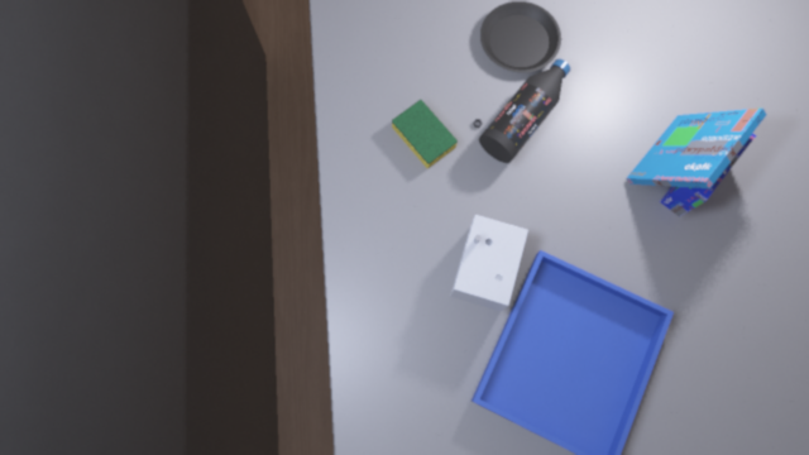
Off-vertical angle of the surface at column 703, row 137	31°
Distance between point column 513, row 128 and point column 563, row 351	33.5 centimetres
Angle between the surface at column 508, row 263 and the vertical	90°
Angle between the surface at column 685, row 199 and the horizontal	90°
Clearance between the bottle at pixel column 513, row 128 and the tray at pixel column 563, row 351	14.2 centimetres
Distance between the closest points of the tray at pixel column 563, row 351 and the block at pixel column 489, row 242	1.3 centimetres
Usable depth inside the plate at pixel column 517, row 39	1.3 centimetres
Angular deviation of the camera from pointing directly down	15°
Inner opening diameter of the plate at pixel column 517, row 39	12.4 centimetres
